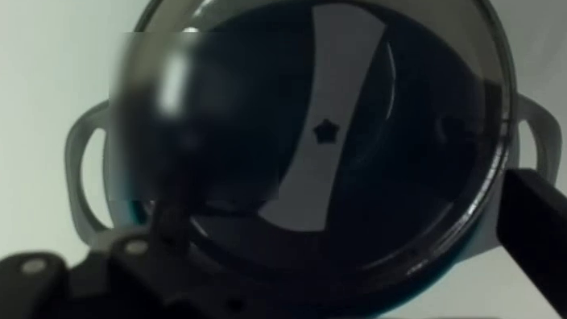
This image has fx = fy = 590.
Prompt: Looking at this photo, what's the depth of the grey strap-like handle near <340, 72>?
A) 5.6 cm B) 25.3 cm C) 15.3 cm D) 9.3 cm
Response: C)

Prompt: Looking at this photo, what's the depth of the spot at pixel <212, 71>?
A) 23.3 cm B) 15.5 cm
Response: B)

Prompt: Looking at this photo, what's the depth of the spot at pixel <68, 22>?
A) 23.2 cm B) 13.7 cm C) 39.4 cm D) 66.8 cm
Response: A)

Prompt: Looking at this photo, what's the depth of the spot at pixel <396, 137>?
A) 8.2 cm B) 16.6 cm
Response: B)

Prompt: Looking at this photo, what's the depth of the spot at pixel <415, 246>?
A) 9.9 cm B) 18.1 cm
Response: B)

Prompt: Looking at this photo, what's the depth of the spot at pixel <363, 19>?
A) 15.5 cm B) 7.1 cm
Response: A)

